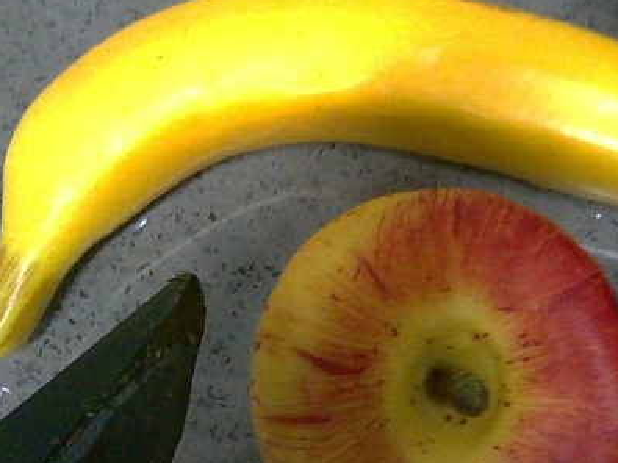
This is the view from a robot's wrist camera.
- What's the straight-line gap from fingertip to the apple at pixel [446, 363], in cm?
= 1.5
